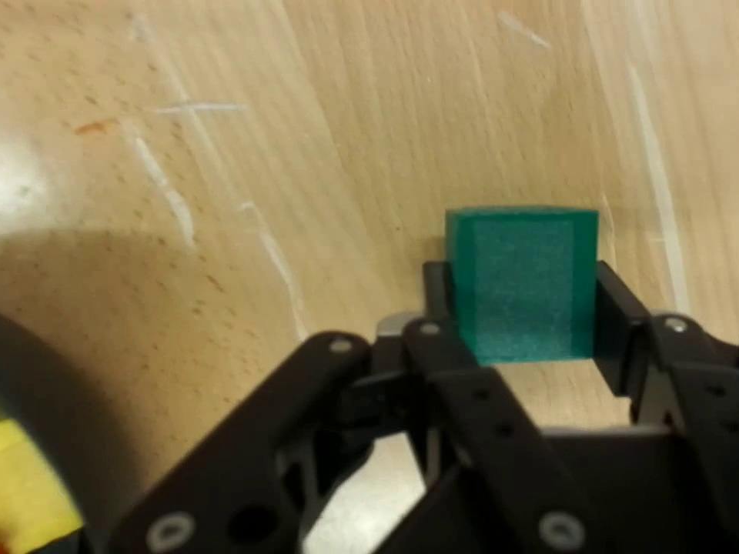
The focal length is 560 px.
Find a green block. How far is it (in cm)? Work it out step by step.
Position in the image: (522, 248)
Endpoints: (521, 207), (521, 361)
Size in the image = 361 - 207 = 154 px
Physical size ≈ 4.1 cm
Distance = focal length · physical size / size in the image = 560 · 4.1 / 154 = 14.9 cm
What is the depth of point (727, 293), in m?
0.194
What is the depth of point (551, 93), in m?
0.180
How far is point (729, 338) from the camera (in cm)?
19.6
